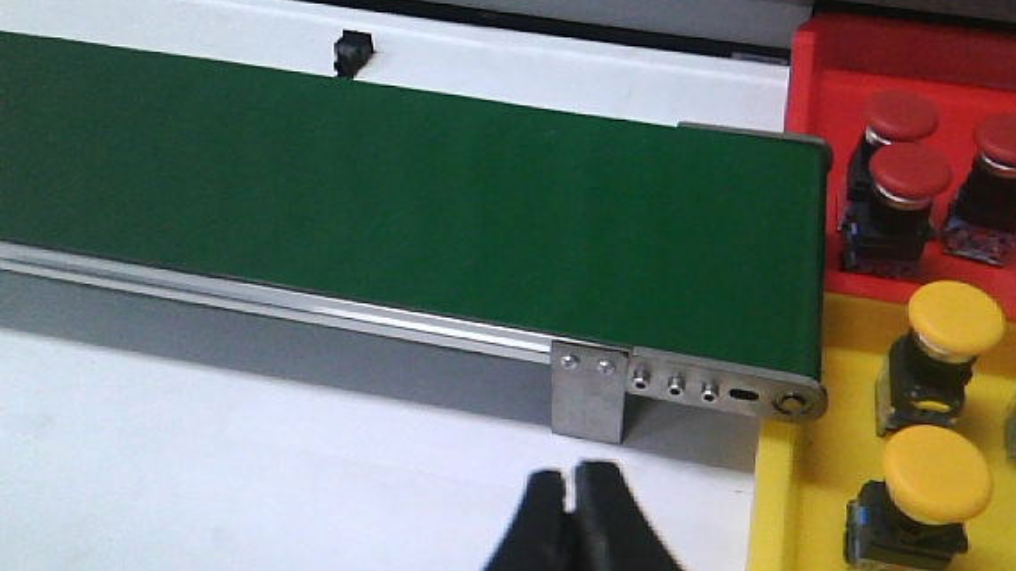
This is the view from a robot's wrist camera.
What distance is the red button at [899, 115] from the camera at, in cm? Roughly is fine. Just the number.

45

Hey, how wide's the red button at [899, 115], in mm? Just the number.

34

